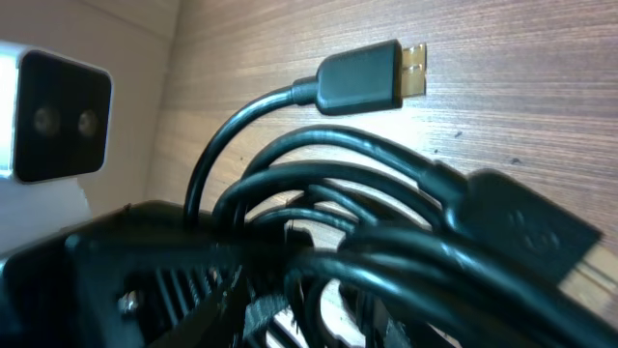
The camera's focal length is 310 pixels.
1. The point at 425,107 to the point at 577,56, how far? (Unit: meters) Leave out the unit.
0.116
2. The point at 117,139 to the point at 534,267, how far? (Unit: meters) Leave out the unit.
0.805
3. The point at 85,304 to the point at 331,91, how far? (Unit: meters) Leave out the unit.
0.099
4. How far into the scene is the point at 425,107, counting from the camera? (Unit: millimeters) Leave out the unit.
307
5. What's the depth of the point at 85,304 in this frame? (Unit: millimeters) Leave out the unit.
97
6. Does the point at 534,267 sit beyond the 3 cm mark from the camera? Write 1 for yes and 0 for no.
1
